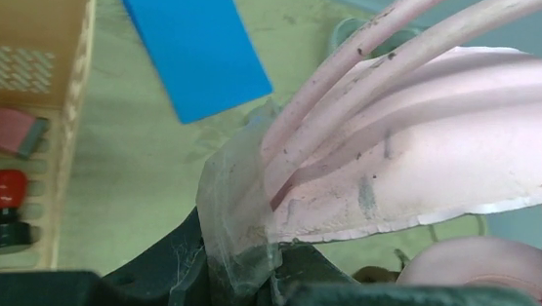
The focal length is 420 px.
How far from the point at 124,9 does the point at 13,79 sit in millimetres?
210

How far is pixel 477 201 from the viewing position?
77 mm

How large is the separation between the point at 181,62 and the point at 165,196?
0.182 meters

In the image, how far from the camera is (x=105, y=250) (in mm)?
457

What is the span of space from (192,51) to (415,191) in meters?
0.533

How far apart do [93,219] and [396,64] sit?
1.462ft

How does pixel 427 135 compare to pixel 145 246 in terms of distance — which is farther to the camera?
pixel 145 246

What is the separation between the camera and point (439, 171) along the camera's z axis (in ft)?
0.263

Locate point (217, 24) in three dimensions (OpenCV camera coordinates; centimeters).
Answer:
(-7.9, -18.8, 60.3)

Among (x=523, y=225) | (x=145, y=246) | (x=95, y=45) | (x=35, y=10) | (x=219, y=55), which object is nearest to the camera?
(x=35, y=10)

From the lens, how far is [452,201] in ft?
0.254

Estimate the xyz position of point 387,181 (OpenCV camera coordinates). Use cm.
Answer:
(2.2, 0.5, 8.2)

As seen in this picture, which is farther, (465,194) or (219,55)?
(219,55)

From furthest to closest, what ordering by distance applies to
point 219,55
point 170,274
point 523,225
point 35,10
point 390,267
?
point 523,225 > point 390,267 > point 219,55 > point 35,10 > point 170,274

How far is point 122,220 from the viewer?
0.474 m

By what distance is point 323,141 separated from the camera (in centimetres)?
9.1

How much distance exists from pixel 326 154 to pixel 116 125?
1.501 feet

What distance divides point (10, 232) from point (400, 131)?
0.408 meters

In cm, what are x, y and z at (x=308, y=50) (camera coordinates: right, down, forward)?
(6.1, -17.2, 69.1)

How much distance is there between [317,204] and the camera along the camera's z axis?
85 millimetres

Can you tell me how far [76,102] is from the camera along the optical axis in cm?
26.6

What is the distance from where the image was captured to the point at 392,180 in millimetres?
81

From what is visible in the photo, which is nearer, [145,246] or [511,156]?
[511,156]
